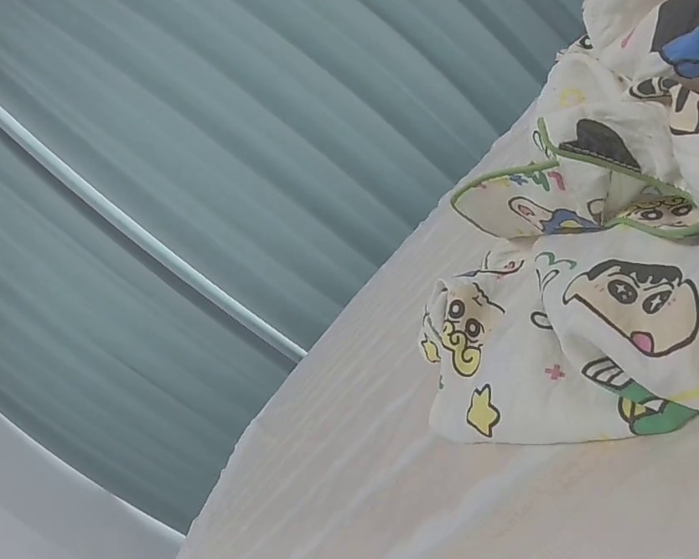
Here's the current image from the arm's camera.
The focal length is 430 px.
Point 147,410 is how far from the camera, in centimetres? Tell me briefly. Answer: The distance from the camera to point 147,410 is 196.1 cm.
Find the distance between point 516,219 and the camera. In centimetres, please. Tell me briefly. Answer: From the viewpoint of this photo, point 516,219 is 21.3 cm away.
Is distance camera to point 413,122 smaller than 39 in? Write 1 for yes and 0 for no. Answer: 0
